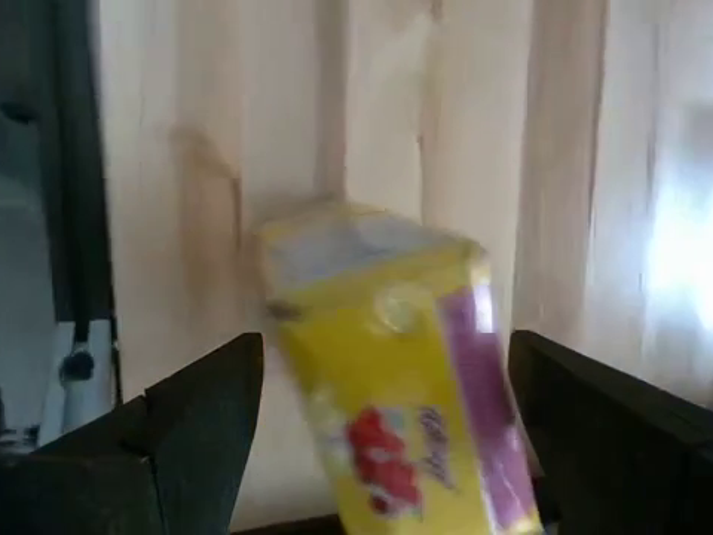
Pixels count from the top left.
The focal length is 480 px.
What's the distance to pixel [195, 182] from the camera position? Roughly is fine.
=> 19 cm
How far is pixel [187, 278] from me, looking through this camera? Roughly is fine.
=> 19 cm
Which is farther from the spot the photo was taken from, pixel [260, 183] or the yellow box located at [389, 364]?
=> pixel [260, 183]
